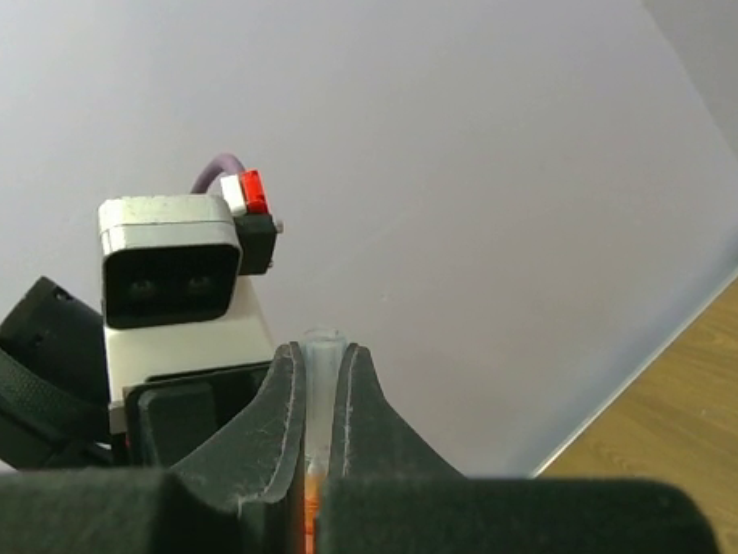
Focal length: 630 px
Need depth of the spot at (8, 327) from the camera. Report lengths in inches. Roughly 9.6 inches.
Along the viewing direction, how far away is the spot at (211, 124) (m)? Roughly 0.566 metres.
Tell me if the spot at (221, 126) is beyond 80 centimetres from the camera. No.
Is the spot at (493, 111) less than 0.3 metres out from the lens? No.
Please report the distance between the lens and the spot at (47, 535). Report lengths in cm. Roughly 3.2 centimetres.
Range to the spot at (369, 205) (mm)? Roughly 624 millimetres.
